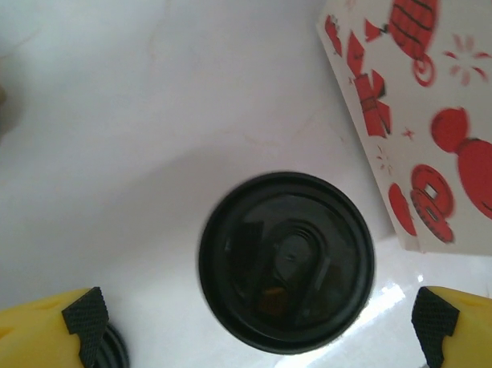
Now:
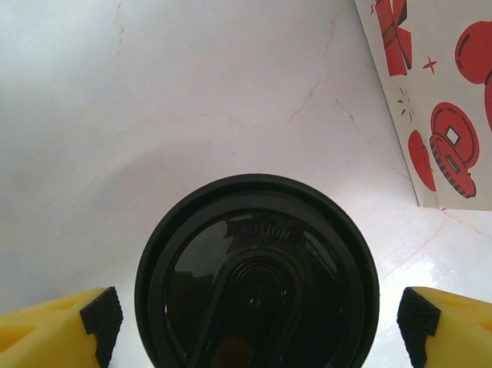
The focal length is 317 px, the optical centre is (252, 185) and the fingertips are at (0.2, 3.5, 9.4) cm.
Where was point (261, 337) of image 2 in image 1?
[296, 284]
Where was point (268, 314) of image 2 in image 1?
[301, 268]
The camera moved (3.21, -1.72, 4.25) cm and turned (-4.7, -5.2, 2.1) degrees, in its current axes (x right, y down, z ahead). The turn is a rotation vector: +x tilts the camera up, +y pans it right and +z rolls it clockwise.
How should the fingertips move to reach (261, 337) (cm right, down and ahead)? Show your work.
Match in image 1: (296, 284)
Lens distortion: small
With the camera's turn undone = (296, 284) rotated by (4.7, 5.2, -2.1) degrees = (328, 255)
Parallax in y = 255 - 337 = -82 px
Pixels from centre = 255 - 185 = 70 px
Depth = (focal length * move down - pixels from centre * move ahead) / parallax = (317 * (-1.72) - 70 * 4.25) / (-82) = (-545.24 - 297.5) / (-82) = -842.74 / (-82) = 10.3 cm
Right of the camera = (x - centre x) * depth / focal length = (261 - 252) * 10.3 / 317 = 0.3 cm
Down from the camera = (y - centre y) * depth / focal length = (337 - 185) * 10.3 / 317 = 4.9 cm
Offset = (right, down, depth) - fingertips = (0.3, 4.9, 10.3) - (0.2, 3.5, 9.4) = (0.1, 1.4, 0.9) cm
Between the fingers? maybe
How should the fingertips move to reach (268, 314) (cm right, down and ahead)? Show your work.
Match in image 1: (301, 268)
Lens distortion: small
With the camera's turn undone = (301, 268) rotated by (4.7, 5.2, -2.1) degrees = (332, 240)
Parallax in y = 240 - 314 = -74 px
Pixels from centre = 240 - 185 = 55 px
Depth = (focal length * move down - pixels from centre * move ahead) / parallax = (317 * (-1.72) - 55 * 4.25) / (-74) = (-545.24 - 233.75) / (-74) = -778.99 / (-74) = 10.5 cm
Right of the camera = (x - centre x) * depth / focal length = (268 - 252) * 10.5 / 317 = 0.5 cm
Down from the camera = (y - centre y) * depth / focal length = (314 - 185) * 10.5 / 317 = 4.3 cm
Offset = (right, down, depth) - fingertips = (0.5, 4.3, 10.5) - (0.2, 3.5, 9.4) = (0.3, 0.8, 1.1) cm
Between the fingers? maybe
